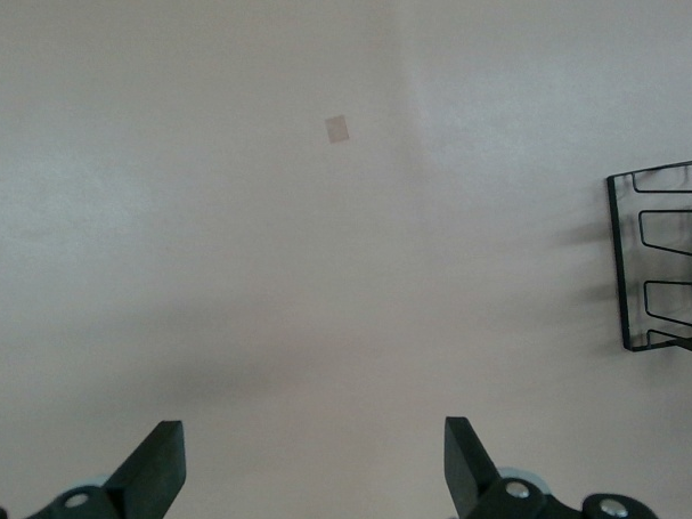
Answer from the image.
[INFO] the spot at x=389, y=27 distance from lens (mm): 519
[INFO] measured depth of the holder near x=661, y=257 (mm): 555
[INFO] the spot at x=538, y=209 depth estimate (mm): 546
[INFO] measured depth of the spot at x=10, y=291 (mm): 539
